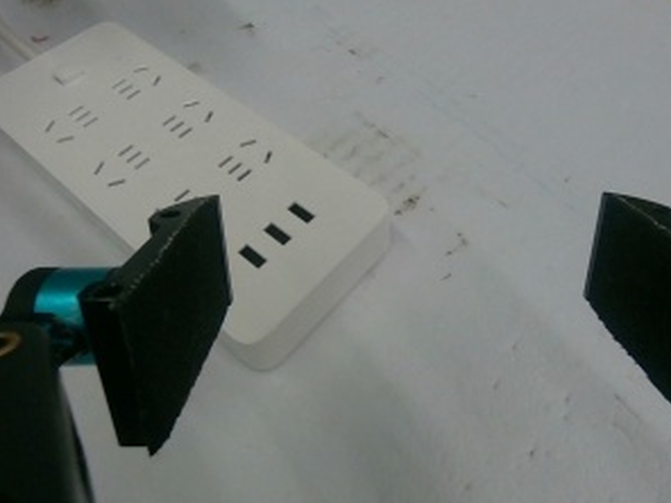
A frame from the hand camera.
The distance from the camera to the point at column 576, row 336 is 8.0 inches.
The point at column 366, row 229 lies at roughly 8.0 inches from the camera.
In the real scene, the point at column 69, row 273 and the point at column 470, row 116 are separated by 9.4 inches, point to point.
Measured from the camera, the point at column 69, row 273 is 3.4 inches away.
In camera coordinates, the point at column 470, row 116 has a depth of 10.8 inches.
